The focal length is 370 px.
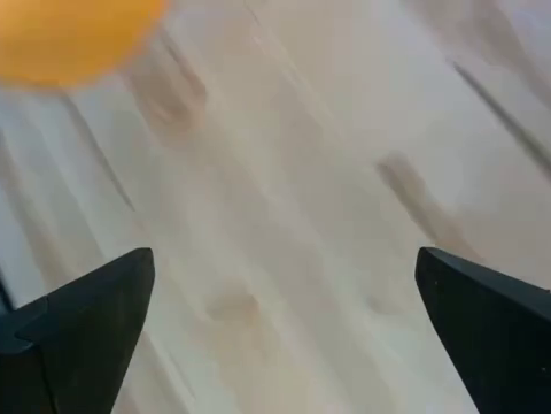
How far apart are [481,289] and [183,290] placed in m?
0.182

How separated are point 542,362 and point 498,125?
0.314 ft

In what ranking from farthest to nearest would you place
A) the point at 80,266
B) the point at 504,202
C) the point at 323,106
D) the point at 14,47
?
the point at 80,266 > the point at 323,106 > the point at 504,202 > the point at 14,47

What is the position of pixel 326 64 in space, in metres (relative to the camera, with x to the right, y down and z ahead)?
(0.022, -0.063, 0.166)

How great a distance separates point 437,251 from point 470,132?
6.3 cm

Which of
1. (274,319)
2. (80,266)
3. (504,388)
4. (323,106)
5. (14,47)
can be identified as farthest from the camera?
(80,266)

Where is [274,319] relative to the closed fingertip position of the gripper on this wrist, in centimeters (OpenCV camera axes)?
(-0.6, 4.0, 8.8)

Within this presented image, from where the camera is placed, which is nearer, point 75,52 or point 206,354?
point 75,52

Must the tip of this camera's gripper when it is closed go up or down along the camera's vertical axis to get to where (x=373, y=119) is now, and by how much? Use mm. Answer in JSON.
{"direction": "up", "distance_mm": 56}

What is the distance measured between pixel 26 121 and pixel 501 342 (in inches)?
13.79

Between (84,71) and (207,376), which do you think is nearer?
(84,71)

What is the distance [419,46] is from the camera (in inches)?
5.79

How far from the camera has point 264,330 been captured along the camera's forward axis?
0.662 feet

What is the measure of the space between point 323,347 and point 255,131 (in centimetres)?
11.2

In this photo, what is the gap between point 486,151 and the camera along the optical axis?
0.141m

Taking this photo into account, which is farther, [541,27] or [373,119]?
[373,119]

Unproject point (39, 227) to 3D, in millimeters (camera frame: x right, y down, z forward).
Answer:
(-201, 17, 309)

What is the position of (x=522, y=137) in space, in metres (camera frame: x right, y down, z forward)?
(0.087, -0.025, 0.135)

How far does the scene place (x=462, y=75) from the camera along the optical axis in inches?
5.57

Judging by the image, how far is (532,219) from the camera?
0.137 metres

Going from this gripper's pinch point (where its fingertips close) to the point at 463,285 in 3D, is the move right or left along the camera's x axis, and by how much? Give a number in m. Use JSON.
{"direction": "right", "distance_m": 0.038}

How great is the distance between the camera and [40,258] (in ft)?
1.035

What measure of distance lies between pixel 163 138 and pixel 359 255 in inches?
5.22

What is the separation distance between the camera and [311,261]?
0.182m

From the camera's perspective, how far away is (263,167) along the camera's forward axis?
18.9 cm

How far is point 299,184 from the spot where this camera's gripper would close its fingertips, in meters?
0.077

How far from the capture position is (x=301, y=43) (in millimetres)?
171
